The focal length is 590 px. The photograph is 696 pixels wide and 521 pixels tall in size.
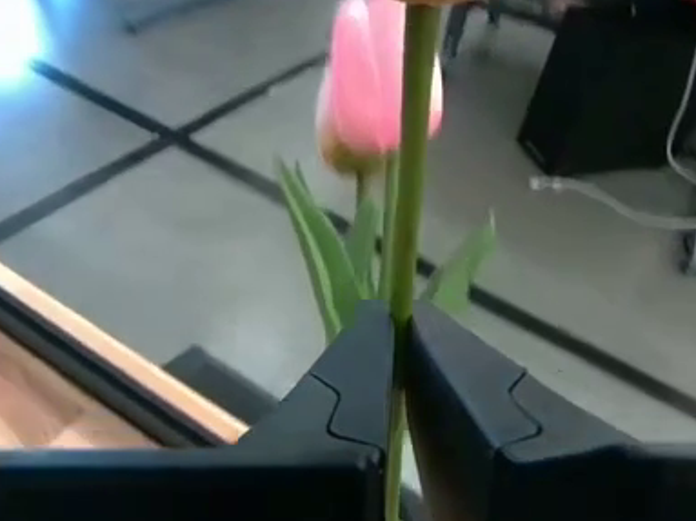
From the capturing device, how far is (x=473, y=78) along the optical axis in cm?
270.4

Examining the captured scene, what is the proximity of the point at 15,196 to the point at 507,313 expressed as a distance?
1.463 m

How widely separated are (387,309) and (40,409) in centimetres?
36.3

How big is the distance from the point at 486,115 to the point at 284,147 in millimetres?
951

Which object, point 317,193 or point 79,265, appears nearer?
point 79,265

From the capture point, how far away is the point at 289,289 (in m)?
1.595

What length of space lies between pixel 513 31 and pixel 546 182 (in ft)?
4.416

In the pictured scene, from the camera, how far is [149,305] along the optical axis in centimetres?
149.4

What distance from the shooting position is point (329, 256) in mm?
182

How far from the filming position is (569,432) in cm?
6.2

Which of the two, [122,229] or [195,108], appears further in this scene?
[195,108]

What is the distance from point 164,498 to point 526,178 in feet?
7.545

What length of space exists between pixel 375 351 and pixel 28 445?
0.365 m

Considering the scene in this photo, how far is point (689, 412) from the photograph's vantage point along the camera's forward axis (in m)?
1.558

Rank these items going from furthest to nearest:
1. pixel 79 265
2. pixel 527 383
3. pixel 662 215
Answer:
pixel 662 215
pixel 79 265
pixel 527 383

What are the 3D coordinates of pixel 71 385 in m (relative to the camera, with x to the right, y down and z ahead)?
(-0.186, 0.084, 0.402)

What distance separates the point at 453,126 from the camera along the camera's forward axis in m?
2.388

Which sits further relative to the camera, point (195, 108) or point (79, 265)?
point (195, 108)

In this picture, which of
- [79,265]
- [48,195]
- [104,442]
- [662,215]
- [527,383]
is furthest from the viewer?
[662,215]

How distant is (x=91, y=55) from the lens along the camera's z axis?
231.1cm

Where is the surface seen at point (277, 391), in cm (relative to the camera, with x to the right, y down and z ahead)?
(-16.3, 29.9, 137.8)

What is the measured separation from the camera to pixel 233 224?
1.742 m

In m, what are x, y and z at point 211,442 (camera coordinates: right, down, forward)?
(-0.085, 0.113, 0.374)
